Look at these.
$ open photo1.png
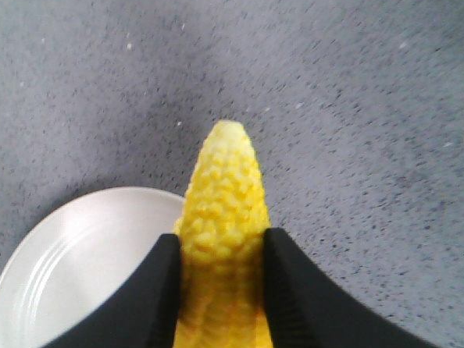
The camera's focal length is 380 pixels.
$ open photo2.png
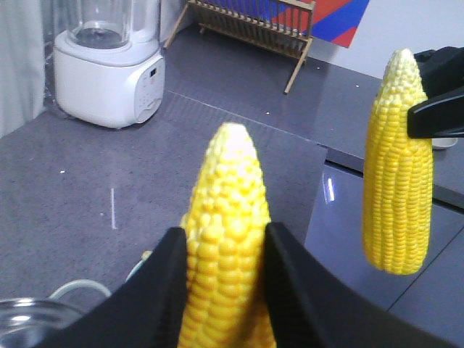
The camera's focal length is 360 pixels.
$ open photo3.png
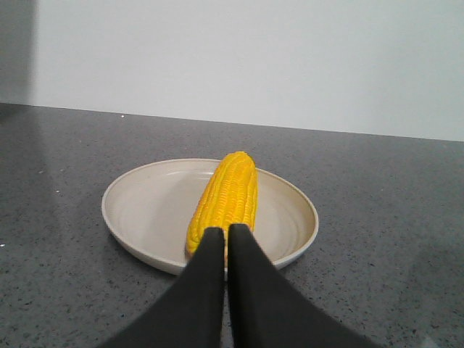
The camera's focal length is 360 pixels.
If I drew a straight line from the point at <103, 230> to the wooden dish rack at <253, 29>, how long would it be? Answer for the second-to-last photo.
83.5 cm
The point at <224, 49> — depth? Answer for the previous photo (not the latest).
116.2 cm
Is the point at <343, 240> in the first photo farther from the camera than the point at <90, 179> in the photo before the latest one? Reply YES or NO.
NO
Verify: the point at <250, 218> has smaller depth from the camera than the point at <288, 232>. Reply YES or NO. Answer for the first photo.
YES
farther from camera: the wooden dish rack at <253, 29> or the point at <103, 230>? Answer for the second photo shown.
The wooden dish rack at <253, 29>
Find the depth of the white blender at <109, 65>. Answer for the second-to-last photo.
65.6 cm
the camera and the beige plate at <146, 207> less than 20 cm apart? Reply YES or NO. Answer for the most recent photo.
NO
